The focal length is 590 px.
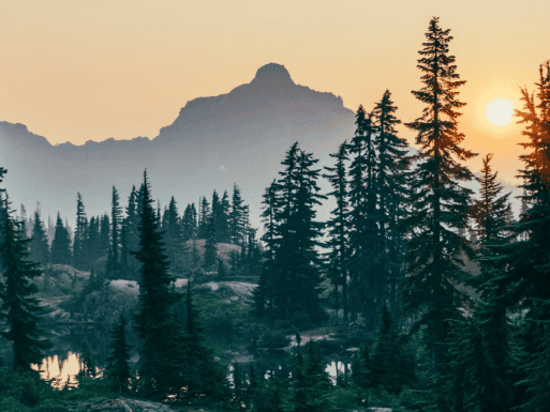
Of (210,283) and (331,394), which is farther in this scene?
(210,283)

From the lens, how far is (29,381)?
68.6 feet

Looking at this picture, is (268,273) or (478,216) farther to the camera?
(268,273)

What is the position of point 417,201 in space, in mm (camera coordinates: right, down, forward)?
(7148, -214, 28723)

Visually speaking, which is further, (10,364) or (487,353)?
(10,364)

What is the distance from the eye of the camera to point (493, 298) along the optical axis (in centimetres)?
1392

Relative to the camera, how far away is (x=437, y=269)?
28152mm

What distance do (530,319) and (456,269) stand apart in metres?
16.7

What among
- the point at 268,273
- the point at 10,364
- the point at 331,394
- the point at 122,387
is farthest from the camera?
the point at 268,273

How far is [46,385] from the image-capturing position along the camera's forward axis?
23896 millimetres

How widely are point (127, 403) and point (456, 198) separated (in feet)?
55.9

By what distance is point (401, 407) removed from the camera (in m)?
20.9

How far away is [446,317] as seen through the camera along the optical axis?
91.1 feet

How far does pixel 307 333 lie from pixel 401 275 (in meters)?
10.2

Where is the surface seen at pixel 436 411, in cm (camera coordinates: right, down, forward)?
(484, 613, 1708)

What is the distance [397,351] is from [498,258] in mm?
14845

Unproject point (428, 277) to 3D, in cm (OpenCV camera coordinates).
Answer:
(763, 356, 2849)

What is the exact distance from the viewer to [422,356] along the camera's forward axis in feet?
128

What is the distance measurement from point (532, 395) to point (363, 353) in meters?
18.7

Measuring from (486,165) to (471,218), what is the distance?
2.73 metres

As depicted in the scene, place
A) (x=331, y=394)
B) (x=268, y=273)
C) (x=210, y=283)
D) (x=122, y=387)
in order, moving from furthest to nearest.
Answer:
(x=210, y=283) → (x=268, y=273) → (x=122, y=387) → (x=331, y=394)

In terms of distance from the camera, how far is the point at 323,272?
5797 cm

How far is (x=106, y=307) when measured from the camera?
68.3 m
